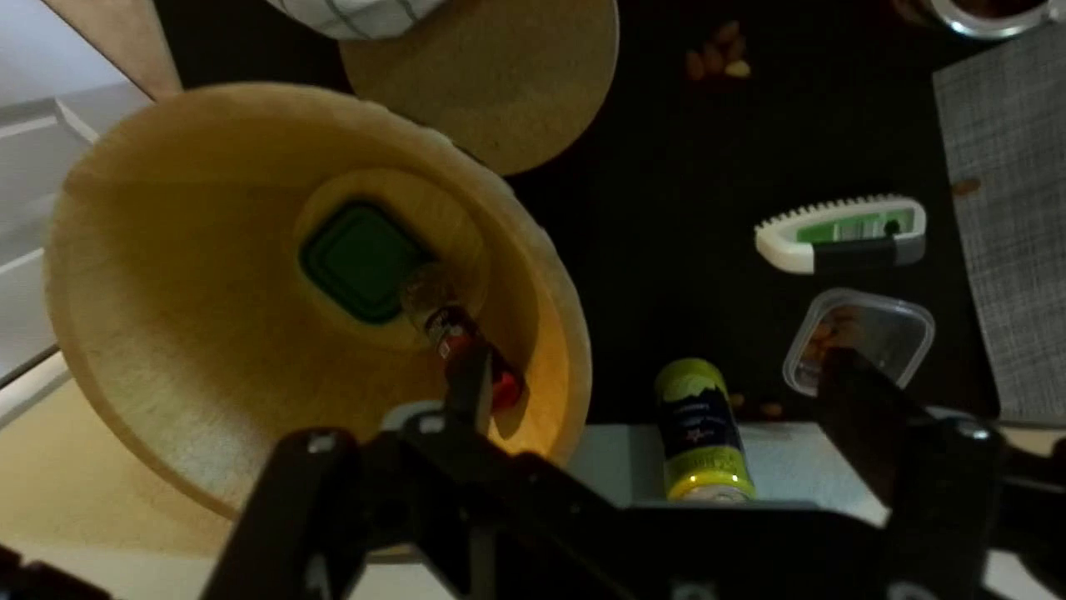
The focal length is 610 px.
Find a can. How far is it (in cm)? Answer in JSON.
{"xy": [709, 476], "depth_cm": 37.6}
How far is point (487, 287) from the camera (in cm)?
46.7
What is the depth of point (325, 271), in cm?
47.0
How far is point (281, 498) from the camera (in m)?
0.093
